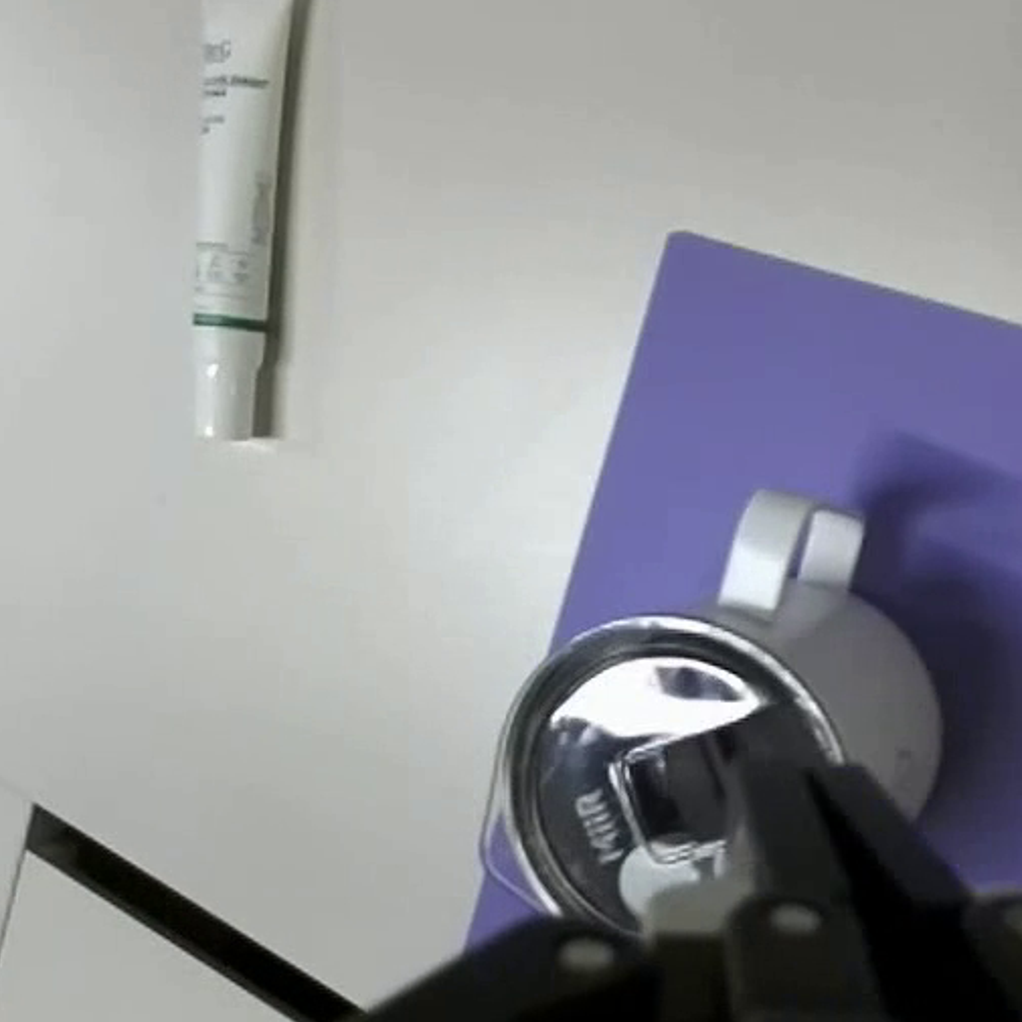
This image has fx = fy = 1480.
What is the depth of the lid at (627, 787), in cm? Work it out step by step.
Actual size ≈ 8.0 cm
Endpoints: (544, 897), (742, 638)
Apparent size = sqrt((742 - 544)^2 + (897 - 638)^2) = 326 px
Depth = focal length * actual size / apparent size = 1480 * 8.0 / 326 = 36.3 cm
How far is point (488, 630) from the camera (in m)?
0.468
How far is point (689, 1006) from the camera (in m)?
0.123
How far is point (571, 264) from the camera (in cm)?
43.5
